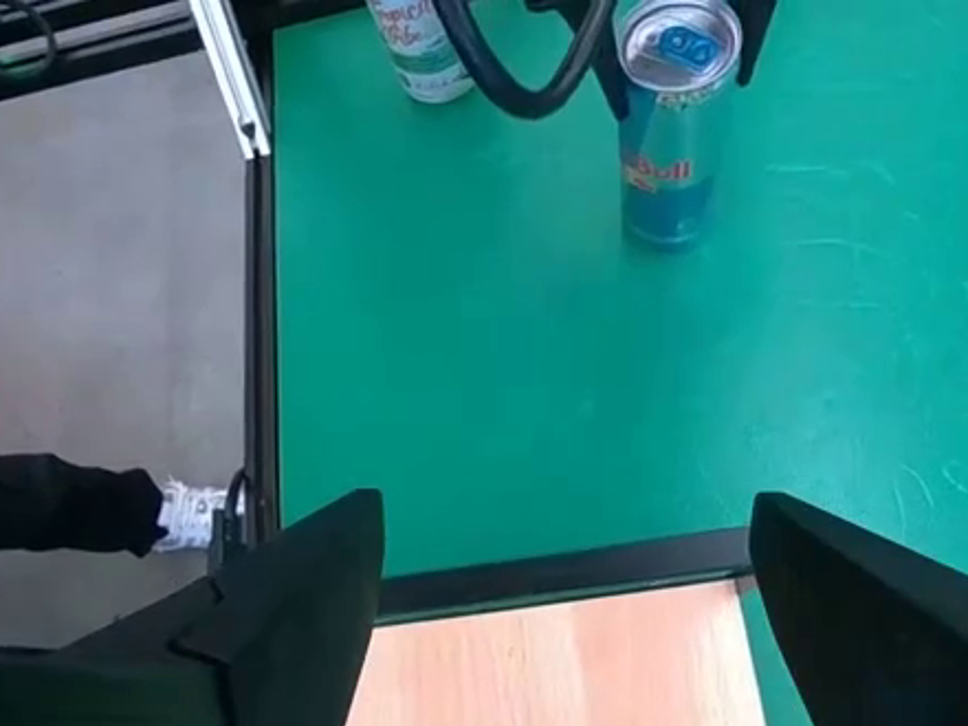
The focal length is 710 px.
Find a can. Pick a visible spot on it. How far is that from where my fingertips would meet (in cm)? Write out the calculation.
Where the fingertips would meet: at (572, 521), depth: about 10.9 cm
Can: at (680, 36), depth: about 30.1 cm
Forward = object depth - fingertip depth = 30.1 - 10.9 = 19.2 cm
Right of the fingertips: about 6.5 cm
Down from the fingertips: about -17.4 cm
Total distance = sqrt(forward^2 + right^2 + down^2) = sqrt(19.2^2 + 6.5^2 + (-17.4)^2) = 26.7 cm
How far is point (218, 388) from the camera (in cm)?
138.5
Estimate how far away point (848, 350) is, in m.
0.379
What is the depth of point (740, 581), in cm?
31.4
